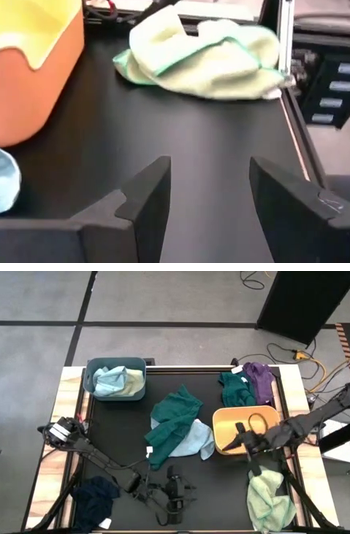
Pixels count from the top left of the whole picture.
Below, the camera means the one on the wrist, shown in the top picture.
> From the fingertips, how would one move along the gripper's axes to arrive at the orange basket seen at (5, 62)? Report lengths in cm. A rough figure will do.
left by 16 cm; up by 3 cm; forward by 12 cm
